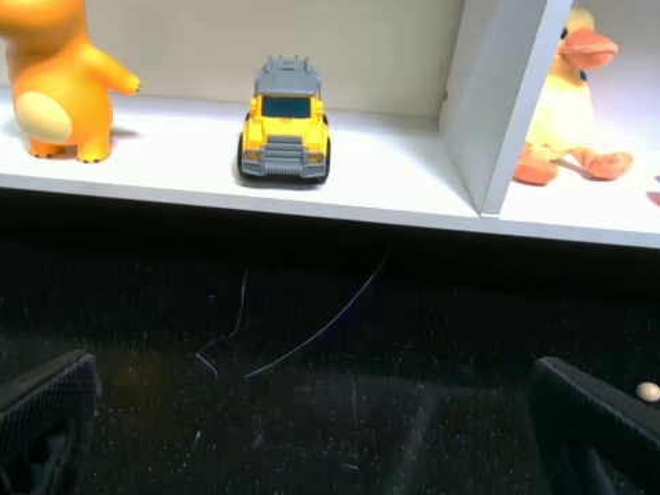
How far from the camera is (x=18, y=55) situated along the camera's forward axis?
0.880 feet

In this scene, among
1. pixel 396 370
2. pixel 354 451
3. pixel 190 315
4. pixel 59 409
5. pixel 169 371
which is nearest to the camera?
pixel 59 409

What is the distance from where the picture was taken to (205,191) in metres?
0.297

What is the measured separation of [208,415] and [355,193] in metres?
0.174

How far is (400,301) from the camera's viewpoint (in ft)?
1.196

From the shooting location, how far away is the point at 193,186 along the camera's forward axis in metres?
0.301

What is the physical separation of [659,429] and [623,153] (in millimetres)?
348

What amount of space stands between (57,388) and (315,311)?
0.269 meters

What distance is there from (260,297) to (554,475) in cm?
28.0

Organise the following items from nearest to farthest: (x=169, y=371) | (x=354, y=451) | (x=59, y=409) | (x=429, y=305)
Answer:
(x=59, y=409) → (x=354, y=451) → (x=169, y=371) → (x=429, y=305)

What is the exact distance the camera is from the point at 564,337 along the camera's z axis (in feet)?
1.147

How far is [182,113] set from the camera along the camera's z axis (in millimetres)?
417

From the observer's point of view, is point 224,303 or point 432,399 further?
point 224,303

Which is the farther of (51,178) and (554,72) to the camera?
(554,72)

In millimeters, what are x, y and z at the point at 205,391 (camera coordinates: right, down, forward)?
(-79, 91, 274)

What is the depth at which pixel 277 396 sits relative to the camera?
10.91 inches

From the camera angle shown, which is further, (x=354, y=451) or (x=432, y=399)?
(x=432, y=399)

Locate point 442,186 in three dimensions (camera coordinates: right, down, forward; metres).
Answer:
(0.081, -0.045, 0.335)

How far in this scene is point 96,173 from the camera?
0.305 meters

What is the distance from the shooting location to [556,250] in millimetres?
447

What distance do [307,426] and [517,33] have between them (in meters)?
0.263

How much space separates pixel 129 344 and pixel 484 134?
282mm

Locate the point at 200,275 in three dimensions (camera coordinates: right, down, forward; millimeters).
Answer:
(-110, 24, 368)
